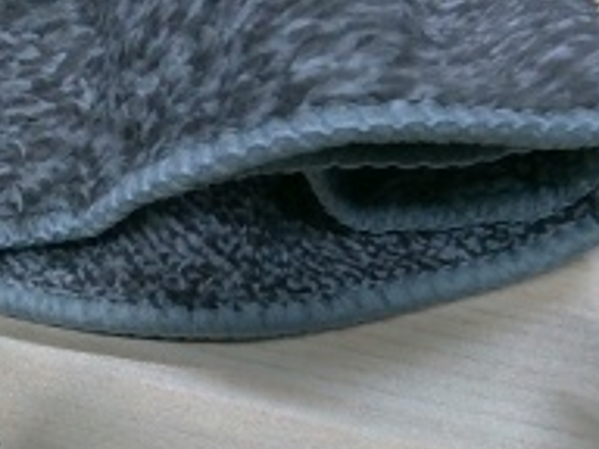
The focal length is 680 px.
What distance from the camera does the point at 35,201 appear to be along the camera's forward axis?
0.099 m

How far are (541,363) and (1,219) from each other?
85mm

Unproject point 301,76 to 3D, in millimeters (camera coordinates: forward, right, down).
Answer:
(78, 0, -17)

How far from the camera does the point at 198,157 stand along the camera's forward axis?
0.270 feet

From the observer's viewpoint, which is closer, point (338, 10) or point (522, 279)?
point (338, 10)

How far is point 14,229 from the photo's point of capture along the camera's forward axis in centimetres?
9.9

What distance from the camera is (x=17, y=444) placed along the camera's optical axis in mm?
95

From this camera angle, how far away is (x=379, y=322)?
0.107m

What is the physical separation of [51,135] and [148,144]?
0.83 inches

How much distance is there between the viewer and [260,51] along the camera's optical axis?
0.261 feet

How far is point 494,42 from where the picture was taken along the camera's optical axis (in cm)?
10.3

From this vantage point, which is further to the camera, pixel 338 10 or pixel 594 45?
pixel 594 45

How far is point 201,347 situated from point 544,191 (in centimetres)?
5.8

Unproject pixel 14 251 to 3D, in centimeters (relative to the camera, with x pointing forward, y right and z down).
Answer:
(10.2, -4.4, 0.4)

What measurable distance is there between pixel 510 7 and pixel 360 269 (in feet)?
0.156

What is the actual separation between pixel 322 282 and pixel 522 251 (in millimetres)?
32

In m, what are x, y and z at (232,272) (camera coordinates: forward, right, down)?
(0.099, -0.010, 0.007)

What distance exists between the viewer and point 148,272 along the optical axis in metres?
0.099

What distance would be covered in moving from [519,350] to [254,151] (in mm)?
55

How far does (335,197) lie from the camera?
0.100m
